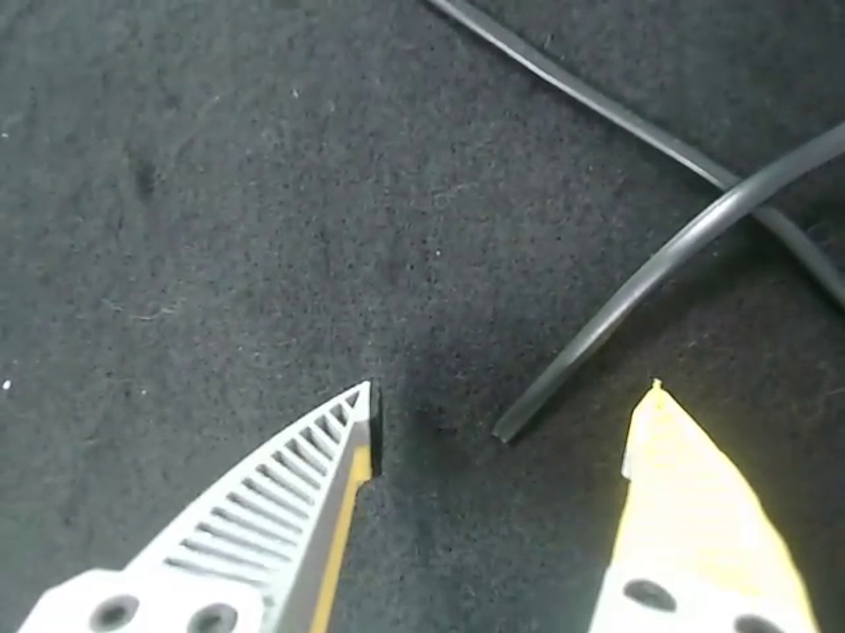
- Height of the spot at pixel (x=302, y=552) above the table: 0.053 metres
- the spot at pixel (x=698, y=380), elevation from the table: 0.000 metres
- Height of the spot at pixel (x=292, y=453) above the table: 0.035 metres
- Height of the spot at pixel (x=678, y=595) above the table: 0.053 metres
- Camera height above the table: 0.130 metres
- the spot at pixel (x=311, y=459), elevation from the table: 0.035 metres
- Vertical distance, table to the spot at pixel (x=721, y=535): 0.040 metres
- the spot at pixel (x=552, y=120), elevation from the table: 0.000 metres
